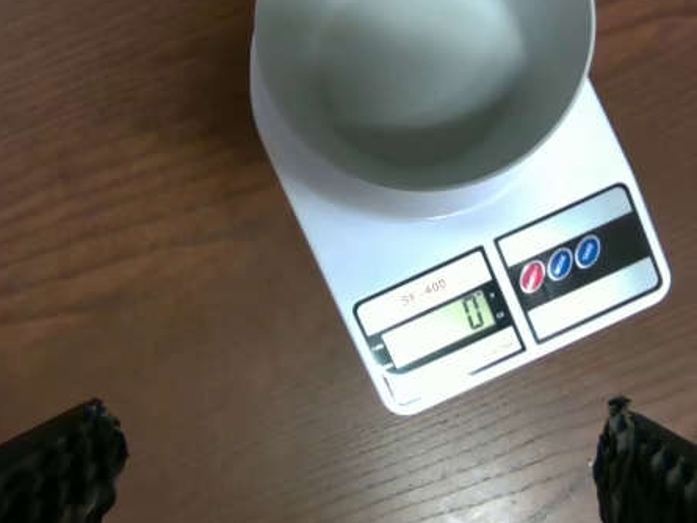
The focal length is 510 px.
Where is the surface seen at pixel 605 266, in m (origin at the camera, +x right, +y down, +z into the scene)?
(0.122, 0.003, 0.238)

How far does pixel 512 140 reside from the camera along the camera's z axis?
191 millimetres

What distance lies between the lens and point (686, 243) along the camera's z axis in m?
0.253

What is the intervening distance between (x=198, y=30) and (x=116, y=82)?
5.0cm

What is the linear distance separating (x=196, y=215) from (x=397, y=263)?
0.352 ft

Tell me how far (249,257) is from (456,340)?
0.111 m

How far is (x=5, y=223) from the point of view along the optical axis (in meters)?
0.269

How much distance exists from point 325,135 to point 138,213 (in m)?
0.120

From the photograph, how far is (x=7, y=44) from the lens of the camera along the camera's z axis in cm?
27.0

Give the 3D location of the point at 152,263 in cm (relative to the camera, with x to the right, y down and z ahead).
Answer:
(-10.1, 0.1, 26.5)

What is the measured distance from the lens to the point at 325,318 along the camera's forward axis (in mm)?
261

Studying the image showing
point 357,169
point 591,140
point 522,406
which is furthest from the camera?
point 522,406

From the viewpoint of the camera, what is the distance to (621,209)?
23.5 centimetres

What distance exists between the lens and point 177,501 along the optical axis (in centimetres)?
26.3

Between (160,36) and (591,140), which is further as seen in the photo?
(160,36)

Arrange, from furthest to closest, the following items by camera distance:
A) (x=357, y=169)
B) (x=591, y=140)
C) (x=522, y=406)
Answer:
(x=522, y=406), (x=591, y=140), (x=357, y=169)

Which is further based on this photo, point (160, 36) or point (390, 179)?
point (160, 36)

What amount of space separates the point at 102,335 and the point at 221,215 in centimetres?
8.8

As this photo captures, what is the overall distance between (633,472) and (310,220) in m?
0.176

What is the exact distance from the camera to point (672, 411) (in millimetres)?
252

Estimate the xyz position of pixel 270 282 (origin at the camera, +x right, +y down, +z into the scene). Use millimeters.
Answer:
(-40, 11, 262)

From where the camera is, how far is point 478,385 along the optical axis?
25.8 centimetres

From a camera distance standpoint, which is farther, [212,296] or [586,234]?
[212,296]
